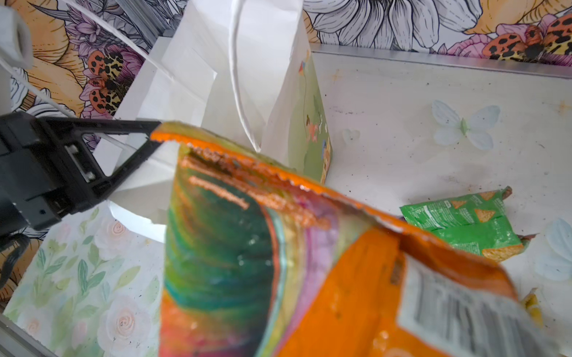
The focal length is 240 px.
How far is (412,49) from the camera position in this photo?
1.638 feet

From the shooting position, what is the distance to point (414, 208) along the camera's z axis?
13.27 inches

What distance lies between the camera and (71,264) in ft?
1.730

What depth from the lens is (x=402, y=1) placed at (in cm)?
43.2

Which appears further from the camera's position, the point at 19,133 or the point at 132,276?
the point at 132,276

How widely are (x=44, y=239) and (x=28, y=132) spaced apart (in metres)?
0.648

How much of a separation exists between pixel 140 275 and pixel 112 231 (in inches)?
4.81

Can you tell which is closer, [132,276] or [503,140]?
[503,140]

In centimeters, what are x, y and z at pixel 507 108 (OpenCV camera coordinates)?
(37.0, -10.9, 39.2)

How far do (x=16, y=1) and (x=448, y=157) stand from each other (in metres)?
0.837

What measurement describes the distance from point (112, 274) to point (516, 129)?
0.762 m

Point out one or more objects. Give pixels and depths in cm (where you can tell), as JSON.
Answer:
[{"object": "green crinkly packet", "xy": [466, 221], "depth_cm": 29.3}, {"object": "orange crinkly plastic packet", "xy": [337, 285]}]

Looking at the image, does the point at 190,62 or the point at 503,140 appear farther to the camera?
the point at 503,140

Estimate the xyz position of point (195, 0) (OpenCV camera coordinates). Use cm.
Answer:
(-8.4, -15.6, 24.9)

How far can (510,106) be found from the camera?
391 mm

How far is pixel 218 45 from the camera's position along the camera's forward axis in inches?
10.90

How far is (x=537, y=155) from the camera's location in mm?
355

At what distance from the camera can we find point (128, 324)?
44.3 cm
